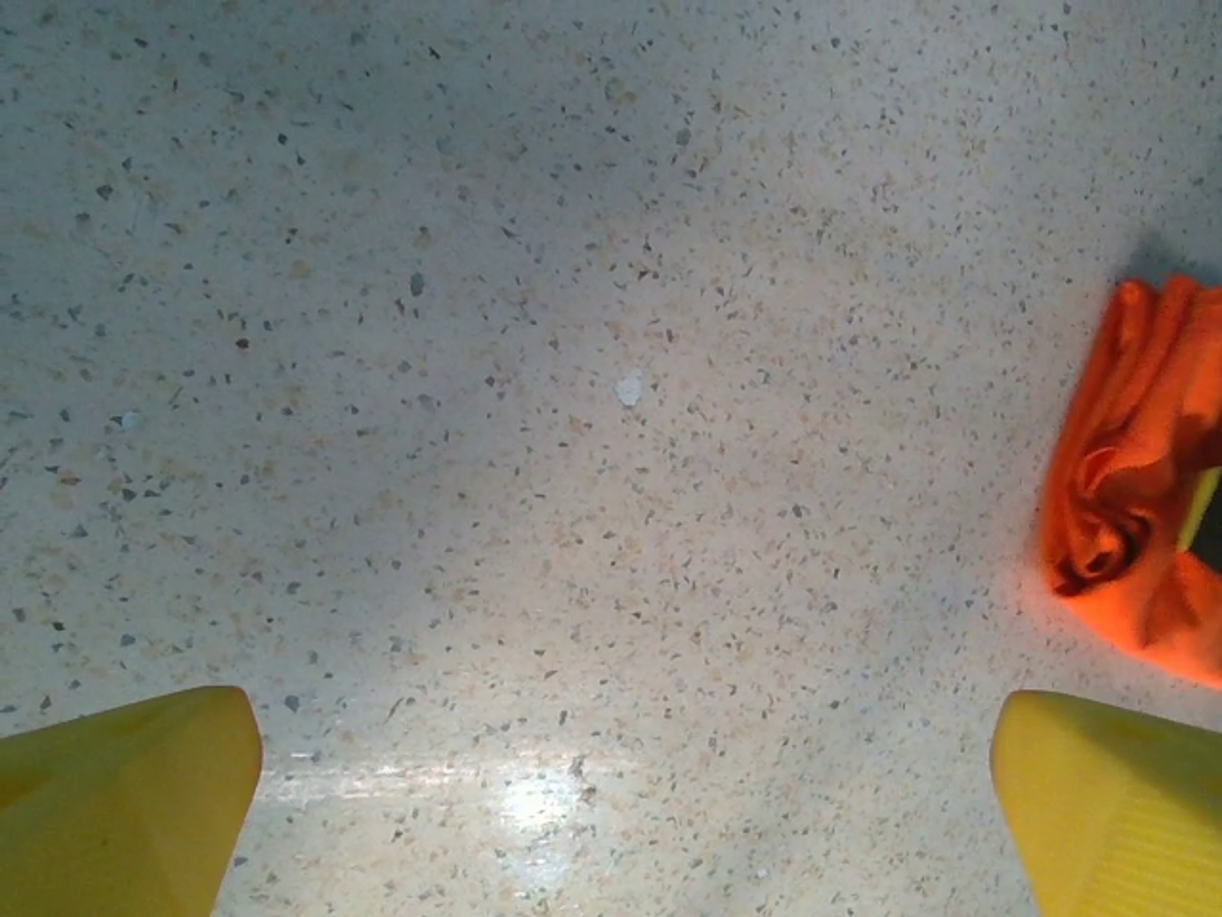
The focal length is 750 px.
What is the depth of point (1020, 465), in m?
0.286
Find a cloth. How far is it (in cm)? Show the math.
Location: (1142, 421)
Endpoints: (1131, 281), (1131, 654)
Apparent size = 654 − 281 = 373 px
True size ≈ 15.2 cm
Distance = focal length × true size / apparent size = 750 × 15.2 / 373 = 30.6 cm
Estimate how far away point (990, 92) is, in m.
0.253
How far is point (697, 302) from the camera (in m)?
0.213
